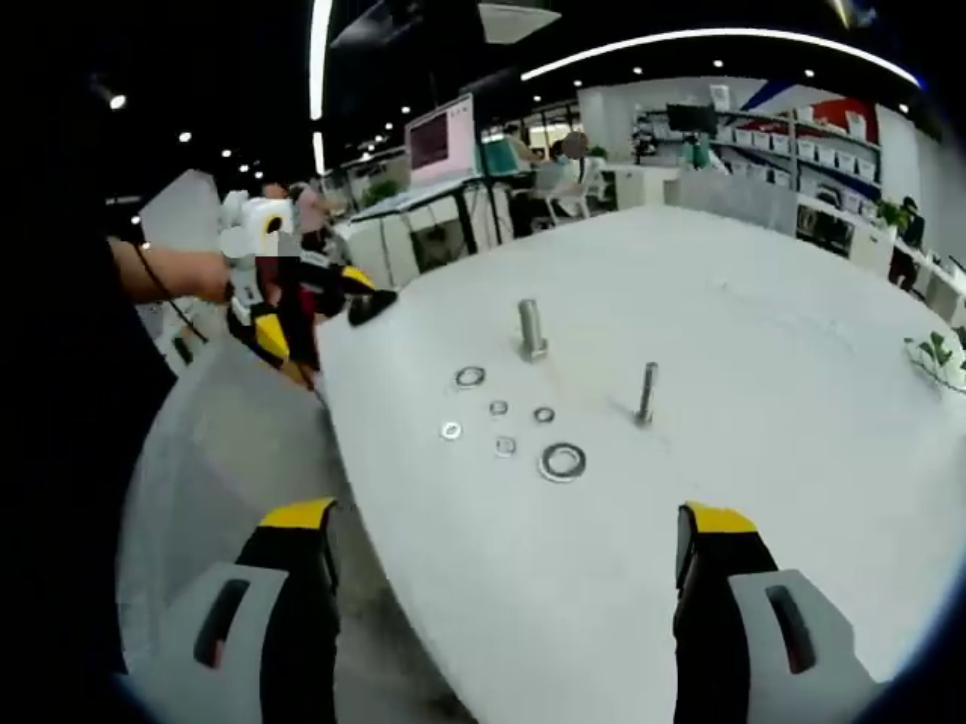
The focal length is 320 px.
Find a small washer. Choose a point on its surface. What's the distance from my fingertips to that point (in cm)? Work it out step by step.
Where the fingertips would meet: at (503, 515), depth ≈ 12.5 cm
Small washer: at (562, 463), depth ≈ 23.8 cm
Ahead = object depth - fingertip depth = 23.8 - 12.5 = 11.3 cm
Right of the fingertips ≈ 4.9 cm
Down from the fingertips ≈ 1.2 cm
Total distance = sqrt(ahead^2 + right^2 + down^2) = sqrt(11.3^2 + 4.9^2 + 1.2^2) = 12.4 cm
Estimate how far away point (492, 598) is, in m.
0.164
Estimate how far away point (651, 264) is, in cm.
51.1
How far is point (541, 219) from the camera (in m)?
2.378
